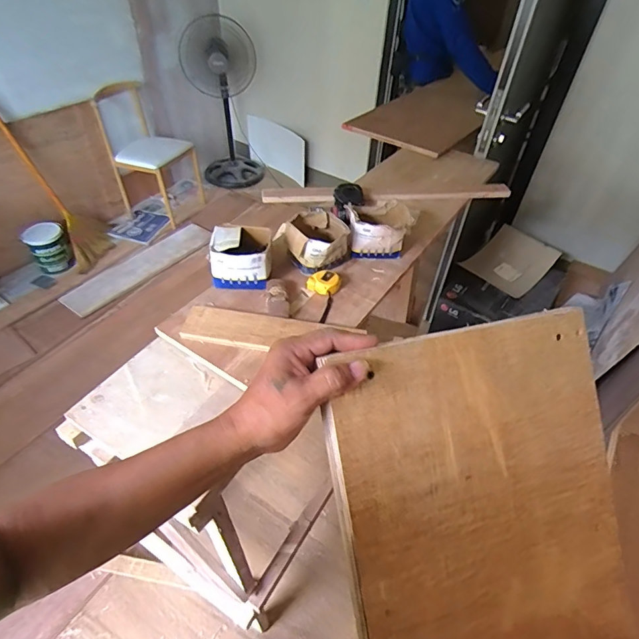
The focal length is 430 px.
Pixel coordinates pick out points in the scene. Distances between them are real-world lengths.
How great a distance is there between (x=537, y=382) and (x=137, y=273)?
2019mm

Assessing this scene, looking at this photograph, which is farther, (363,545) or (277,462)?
(277,462)

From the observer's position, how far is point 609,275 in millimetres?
2061

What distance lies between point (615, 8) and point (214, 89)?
1850 mm

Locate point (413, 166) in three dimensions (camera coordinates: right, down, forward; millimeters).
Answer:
(304, -494, 1400)

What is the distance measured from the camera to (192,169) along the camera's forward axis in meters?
2.72

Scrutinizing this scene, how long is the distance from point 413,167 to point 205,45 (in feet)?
4.89

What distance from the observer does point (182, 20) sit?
7.753 feet

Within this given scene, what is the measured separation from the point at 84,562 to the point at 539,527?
1.406 ft

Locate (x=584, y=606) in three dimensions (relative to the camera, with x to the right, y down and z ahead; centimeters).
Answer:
(27.4, 29.7, 45.0)

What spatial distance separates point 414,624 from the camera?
1.286ft

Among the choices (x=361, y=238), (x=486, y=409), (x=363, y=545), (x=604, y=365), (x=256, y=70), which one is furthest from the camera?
(x=256, y=70)

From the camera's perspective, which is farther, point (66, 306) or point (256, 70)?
point (256, 70)

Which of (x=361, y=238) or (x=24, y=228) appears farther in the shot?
(x=24, y=228)

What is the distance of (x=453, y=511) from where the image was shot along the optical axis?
1.339 ft

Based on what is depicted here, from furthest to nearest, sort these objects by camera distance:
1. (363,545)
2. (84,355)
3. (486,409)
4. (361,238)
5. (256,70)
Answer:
(256,70) → (84,355) → (361,238) → (486,409) → (363,545)

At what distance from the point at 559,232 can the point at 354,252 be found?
61.20 inches

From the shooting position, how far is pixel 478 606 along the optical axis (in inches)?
16.24

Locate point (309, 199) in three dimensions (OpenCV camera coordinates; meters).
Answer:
(-0.029, -0.339, 1.227)

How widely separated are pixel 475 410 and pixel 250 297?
0.63 metres

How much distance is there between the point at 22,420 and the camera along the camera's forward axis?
5.048 ft

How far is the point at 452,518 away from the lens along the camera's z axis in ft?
1.34

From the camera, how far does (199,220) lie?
2.65 meters
